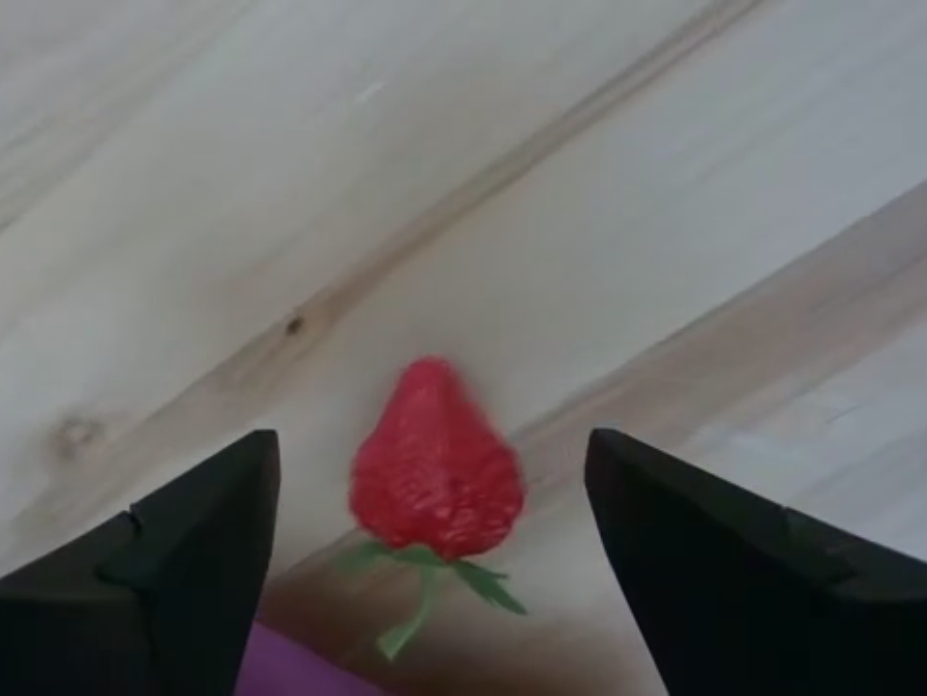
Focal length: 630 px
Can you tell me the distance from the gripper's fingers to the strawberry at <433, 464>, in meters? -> around 0.005 meters
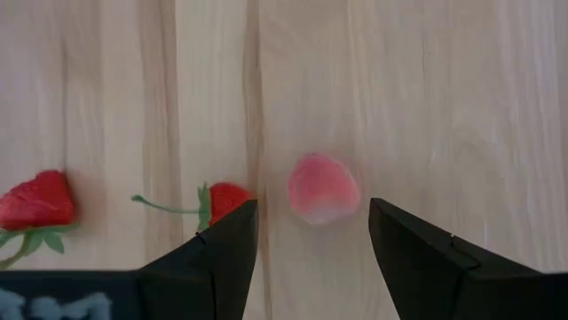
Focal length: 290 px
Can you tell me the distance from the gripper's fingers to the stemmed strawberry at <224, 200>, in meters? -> around 0.052 meters
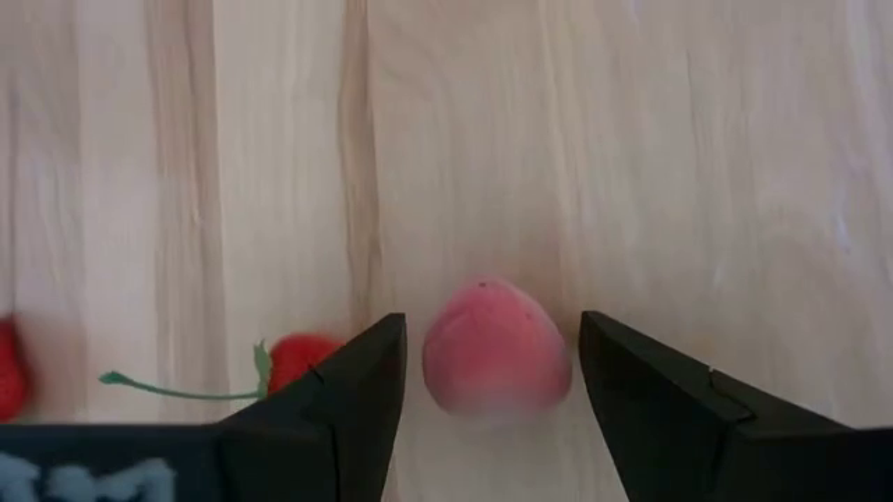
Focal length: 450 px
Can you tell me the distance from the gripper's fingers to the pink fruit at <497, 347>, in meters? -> around 0.014 meters
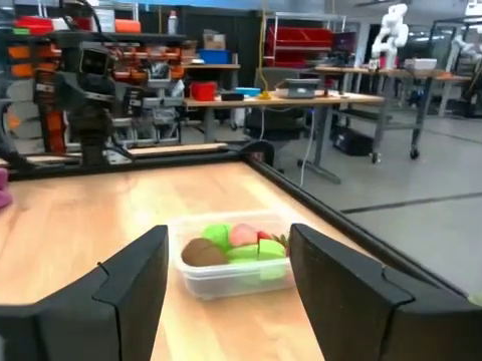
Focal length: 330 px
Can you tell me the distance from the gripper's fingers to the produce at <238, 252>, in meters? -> around 0.274 meters
